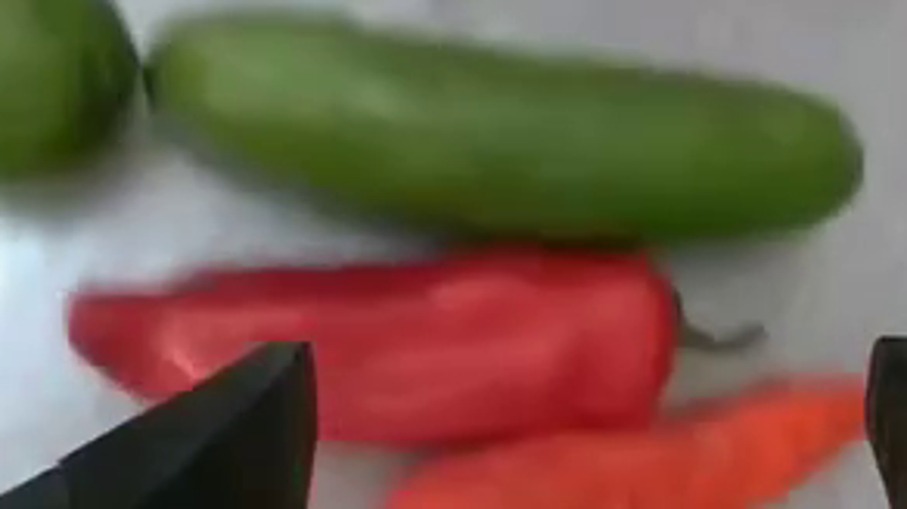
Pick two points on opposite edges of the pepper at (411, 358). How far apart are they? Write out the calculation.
True size ≈ 3.6 cm
Endpoints: (404, 265), (418, 445)
Size in the image = √((418 - 404)² + (445 - 265)²) = 181 px
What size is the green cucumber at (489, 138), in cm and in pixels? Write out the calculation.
True size ≈ 15.5 cm
Endpoints: (147, 83), (849, 196)
Size in the image = √((849 - 147)² + (196 - 83)²) = 711 px
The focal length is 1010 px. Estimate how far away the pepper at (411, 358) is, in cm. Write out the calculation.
Distance = focal length · true size / size in the image = 1010 · 3.6 / 181 = 20.1 cm
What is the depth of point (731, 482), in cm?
21.4
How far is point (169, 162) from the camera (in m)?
0.21
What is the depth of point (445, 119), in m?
0.20
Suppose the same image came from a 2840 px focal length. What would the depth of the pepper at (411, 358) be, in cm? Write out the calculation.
Distance = focal length · true size / size in the image = 2840 · 3.6 / 181 = 56.5 cm
